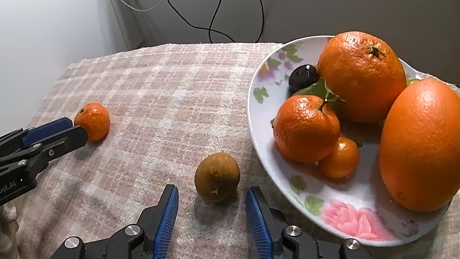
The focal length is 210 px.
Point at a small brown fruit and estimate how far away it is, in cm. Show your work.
Position in the image: (217, 177)
Edges: (212, 154), (222, 201)
Size in pixels = sqrt((222 - 212)^2 + (201 - 154)^2) = 48 px
True size: about 2.9 cm
Depth = focal length * true size / size in pixels = 210 * 2.9 / 48 = 12.7 cm
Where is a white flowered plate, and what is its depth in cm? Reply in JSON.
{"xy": [359, 222], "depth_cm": 7.8}
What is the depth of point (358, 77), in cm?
9.8
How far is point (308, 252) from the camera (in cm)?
6.2
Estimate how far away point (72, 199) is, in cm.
15.6
